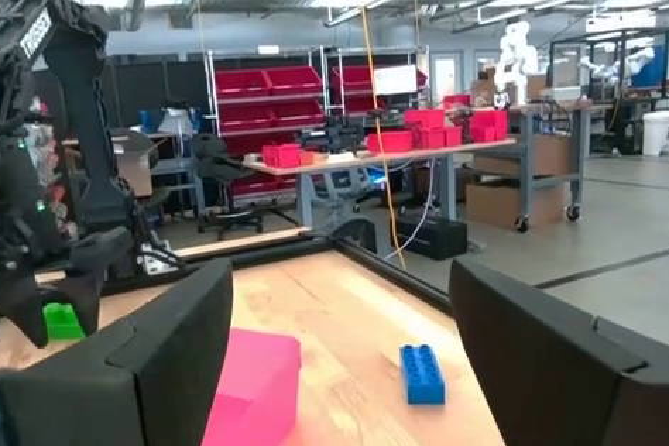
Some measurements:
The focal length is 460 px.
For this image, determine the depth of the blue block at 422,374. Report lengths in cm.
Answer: 40.6 cm
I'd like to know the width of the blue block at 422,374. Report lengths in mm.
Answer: 33 mm
